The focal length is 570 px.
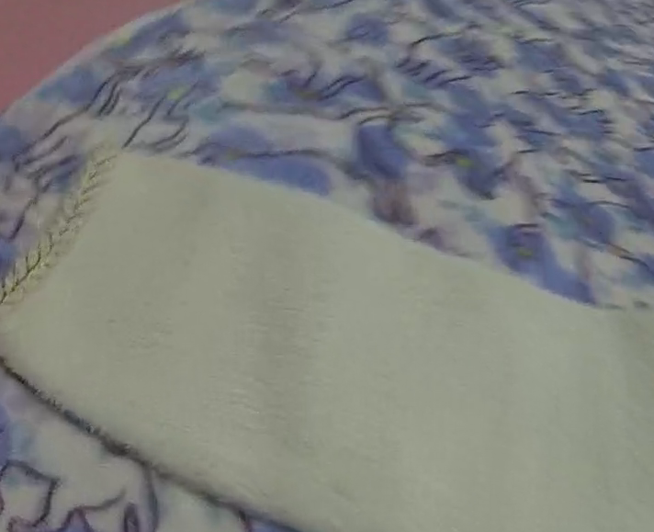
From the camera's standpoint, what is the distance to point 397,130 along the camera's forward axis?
1.320 ft

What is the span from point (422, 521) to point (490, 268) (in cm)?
16.7

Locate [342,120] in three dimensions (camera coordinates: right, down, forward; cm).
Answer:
(0.8, -10.4, 39.8)

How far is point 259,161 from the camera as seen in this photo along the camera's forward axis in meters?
0.362

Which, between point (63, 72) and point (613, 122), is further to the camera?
point (613, 122)

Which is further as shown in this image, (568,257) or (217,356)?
(568,257)

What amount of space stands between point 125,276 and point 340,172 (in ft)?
0.490

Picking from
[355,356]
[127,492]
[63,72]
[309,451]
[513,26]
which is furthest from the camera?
[513,26]

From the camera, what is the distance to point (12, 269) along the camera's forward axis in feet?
0.941

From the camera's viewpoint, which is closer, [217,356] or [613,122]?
[217,356]

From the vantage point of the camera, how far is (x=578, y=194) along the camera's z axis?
1.373 feet

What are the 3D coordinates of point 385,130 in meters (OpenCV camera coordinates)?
(0.039, -0.099, 0.401)

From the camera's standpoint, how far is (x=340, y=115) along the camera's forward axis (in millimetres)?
401

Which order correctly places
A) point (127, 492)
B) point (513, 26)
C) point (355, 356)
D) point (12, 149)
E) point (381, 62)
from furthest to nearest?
point (513, 26), point (381, 62), point (12, 149), point (355, 356), point (127, 492)

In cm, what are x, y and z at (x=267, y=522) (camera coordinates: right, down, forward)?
(-2.9, 11.1, 23.2)

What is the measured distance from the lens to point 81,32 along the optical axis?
453 millimetres

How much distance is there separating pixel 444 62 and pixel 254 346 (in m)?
0.328

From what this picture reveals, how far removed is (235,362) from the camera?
0.279 m

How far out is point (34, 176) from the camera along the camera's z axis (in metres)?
0.331

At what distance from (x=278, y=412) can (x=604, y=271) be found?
25.6 cm

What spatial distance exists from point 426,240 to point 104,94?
0.256 metres

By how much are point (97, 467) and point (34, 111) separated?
26.6cm

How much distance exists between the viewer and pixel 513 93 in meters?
0.486
